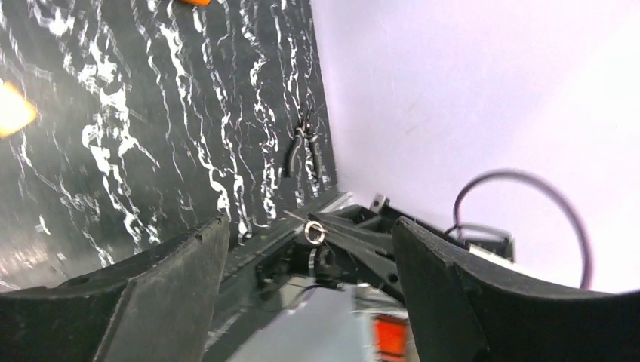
Let me know the depth of the surface at [206, 51]. I need it in millimeters.
474 millimetres

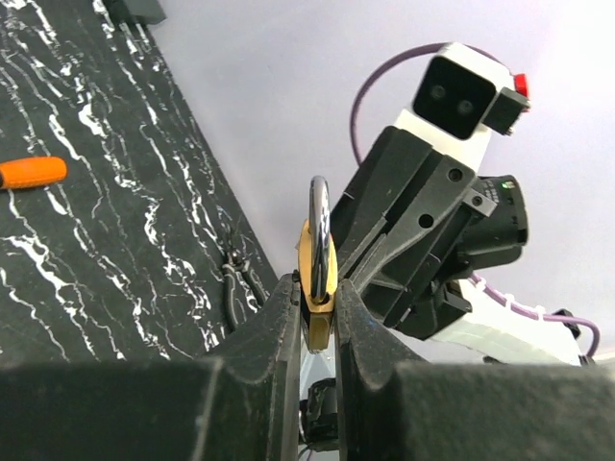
Let me know the depth of the surface at [486, 301]. I need it in millimeters.
385 millimetres

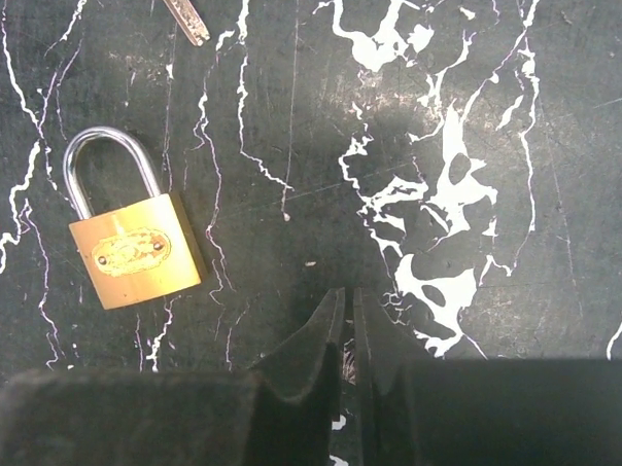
Let me know the depth of the surface at [334, 32]. I need it in millimeters.
137 millimetres

